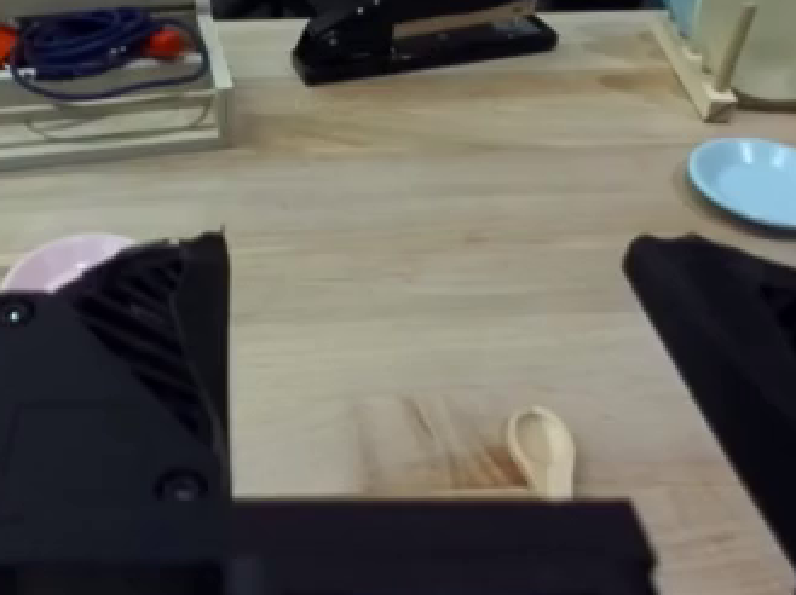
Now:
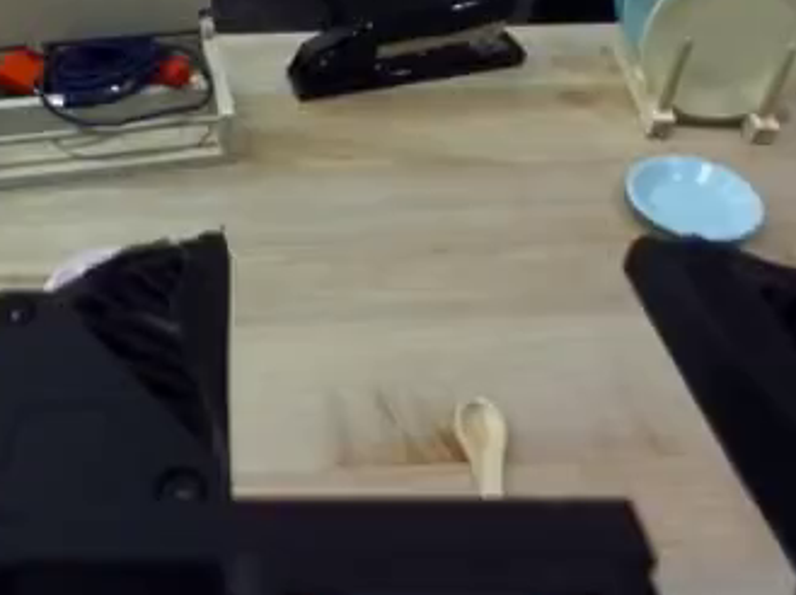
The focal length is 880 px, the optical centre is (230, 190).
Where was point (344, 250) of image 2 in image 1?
[362, 239]
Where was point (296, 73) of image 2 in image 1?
[301, 56]
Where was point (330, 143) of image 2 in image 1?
[342, 128]
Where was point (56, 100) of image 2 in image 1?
[29, 72]
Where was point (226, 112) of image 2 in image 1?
[223, 86]
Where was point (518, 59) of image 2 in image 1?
[550, 42]
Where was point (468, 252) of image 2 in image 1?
[508, 242]
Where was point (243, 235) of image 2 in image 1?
[244, 225]
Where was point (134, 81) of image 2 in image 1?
[118, 52]
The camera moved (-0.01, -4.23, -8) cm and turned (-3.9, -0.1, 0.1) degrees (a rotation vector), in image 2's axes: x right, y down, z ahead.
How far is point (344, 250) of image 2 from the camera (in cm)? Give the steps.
Same point in image 1: (362, 239)
Lens distortion: small
Corrected for the turn = (362, 239) rotated by (3.9, 0.1, -0.1) degrees = (363, 179)
Parallax in y = 179 − 250 = -71 px
Pixels from centre = 179 − 190 = -11 px
Depth = (focal length × move down − pixels from centre × move ahead) / parallax = (880 × (-4.23) − (-11) × (-8)) / (-71) = (-3722.4 − 88) / (-71) = -3810.4 / (-71) = 53.7 cm
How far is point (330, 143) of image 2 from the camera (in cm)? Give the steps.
Same point in image 1: (342, 128)
Lens distortion: small
Corrected for the turn = (342, 128) rotated by (3.9, 0.1, -0.1) degrees = (344, 67)
Parallax in y = 67 − 143 = -76 px
Pixels from centre = 67 − 190 = -123 px
Depth = (focal length × move down − pixels from centre × move ahead) / parallax = (880 × (-4.23) − (-123) × (-8)) / (-76) = (-3722.4 − 984) / (-76) = -4706.4 / (-76) = 61.9 cm
